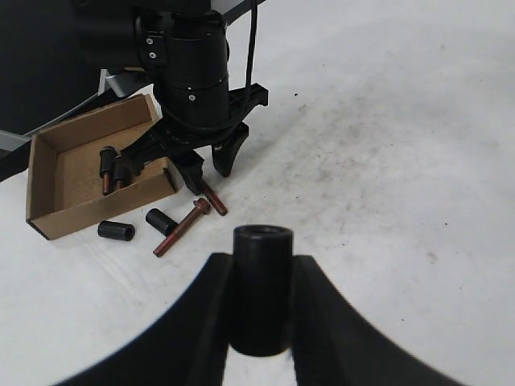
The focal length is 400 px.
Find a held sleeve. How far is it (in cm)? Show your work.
Position in the image: (261, 298)
Edges: (258, 356), (263, 225)
Size in pixels = √((263 - 258)² + (356 - 225)²) = 131 px
True size ≈ 3.6 cm
Depth = focal length × true size / size in pixels = 400 × 3.6 / 131 = 11.0 cm
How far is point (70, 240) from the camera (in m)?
0.436
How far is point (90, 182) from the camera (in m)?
0.490
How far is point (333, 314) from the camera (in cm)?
8.2
